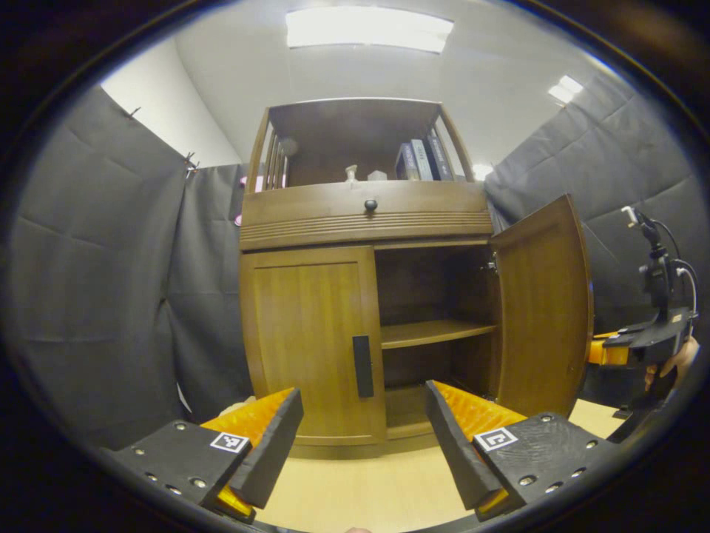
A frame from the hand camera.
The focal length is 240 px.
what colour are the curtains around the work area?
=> The curtains are dark grey, close to black.
please estimate depth for point x=259, y=253
Answer in mm. A rough figure will do. Just the number.
=> 252
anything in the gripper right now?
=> No, it's empty
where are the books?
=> They're standing on the right side of the cabinet's open top shelf.
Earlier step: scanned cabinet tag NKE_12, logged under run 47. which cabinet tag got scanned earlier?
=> NKE_12
In terms of distance from the camera, does point x=232, y=376 exceed point x=308, y=207?
=> Yes
Between point x=176, y=172 and the shoe cabinet at x=365, y=215, what's closest to the camera?
=> shoe cabinet at x=365, y=215
